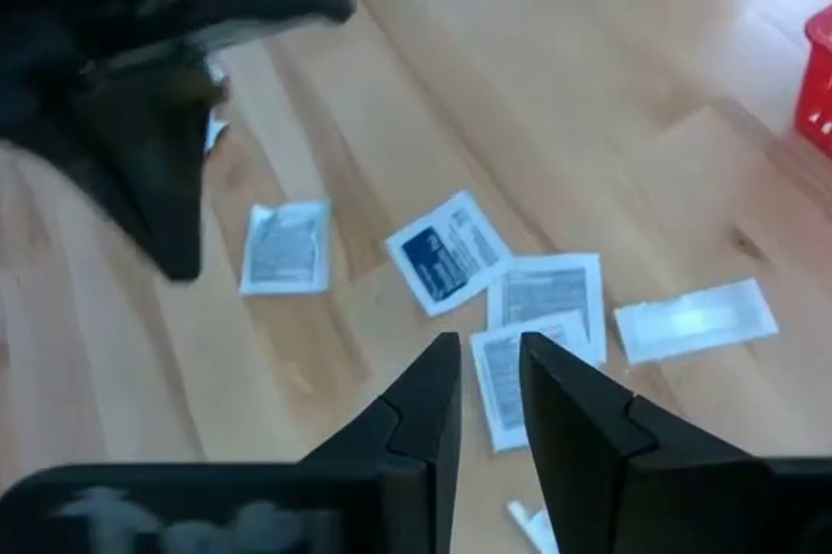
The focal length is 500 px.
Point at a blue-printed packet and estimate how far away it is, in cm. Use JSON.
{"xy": [449, 253], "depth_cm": 24.3}
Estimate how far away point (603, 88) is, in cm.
26.2
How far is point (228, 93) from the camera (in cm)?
31.5
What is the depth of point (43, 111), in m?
0.16
